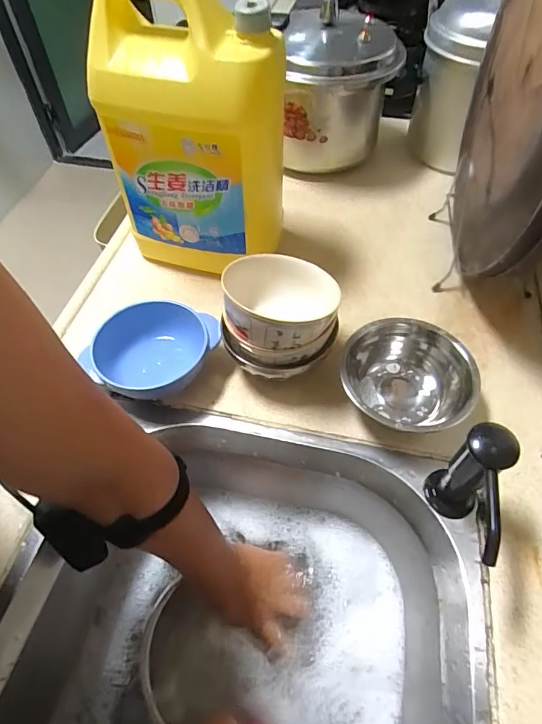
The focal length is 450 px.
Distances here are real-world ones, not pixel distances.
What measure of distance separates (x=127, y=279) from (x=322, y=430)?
33.3cm

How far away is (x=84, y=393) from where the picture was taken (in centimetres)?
28.2

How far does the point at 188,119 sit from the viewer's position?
42.5 cm

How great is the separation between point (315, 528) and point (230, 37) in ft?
1.702

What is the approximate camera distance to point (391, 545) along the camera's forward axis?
49.6 cm

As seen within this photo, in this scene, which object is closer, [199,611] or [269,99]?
[269,99]

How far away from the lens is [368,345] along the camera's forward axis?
0.484 metres

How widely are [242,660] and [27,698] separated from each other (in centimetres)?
20.5

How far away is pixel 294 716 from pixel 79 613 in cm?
24.1

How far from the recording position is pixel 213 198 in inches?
19.29

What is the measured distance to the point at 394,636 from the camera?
0.457 metres

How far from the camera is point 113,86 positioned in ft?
1.437

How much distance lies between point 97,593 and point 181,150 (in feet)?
1.571

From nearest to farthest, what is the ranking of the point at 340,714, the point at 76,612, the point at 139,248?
the point at 340,714
the point at 76,612
the point at 139,248

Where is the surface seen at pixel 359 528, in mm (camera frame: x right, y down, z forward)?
(102, 191, 514)

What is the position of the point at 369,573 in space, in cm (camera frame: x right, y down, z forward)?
(10.8, 23.3, 49.1)

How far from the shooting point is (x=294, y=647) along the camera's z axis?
0.463 m

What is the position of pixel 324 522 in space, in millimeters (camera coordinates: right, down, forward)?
(63, 188, 523)

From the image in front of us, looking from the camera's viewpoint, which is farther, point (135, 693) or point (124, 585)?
point (124, 585)

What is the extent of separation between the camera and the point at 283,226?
24.92 inches

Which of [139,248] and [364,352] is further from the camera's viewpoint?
[139,248]

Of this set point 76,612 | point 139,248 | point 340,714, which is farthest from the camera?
point 139,248

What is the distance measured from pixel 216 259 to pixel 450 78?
1.416ft
